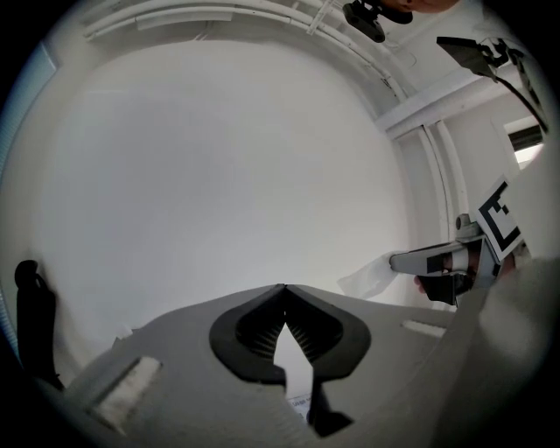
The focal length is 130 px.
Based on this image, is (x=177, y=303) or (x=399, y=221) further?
(x=399, y=221)

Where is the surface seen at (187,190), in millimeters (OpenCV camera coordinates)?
(-295, -101, 364)

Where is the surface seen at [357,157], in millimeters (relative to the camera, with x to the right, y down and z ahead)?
(454, -379, 670)

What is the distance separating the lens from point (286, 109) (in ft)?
1.74

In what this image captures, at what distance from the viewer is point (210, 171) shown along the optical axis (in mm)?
394

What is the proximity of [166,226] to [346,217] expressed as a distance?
0.70 m

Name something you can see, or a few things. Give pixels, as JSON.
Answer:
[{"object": "little white wet wipe", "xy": [369, 276]}]

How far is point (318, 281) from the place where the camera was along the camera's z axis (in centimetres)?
49.7

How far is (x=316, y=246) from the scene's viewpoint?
50.6 centimetres

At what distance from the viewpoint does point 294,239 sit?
1.561 ft

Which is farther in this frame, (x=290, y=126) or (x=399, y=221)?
(x=399, y=221)

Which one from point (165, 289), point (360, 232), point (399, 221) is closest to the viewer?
point (165, 289)

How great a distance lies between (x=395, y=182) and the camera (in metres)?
0.83

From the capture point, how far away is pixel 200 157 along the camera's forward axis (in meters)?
0.39

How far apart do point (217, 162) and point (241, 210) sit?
7.42 inches

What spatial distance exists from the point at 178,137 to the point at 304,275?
0.69 meters

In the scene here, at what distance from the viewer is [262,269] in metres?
0.42

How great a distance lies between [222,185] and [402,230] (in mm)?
1229
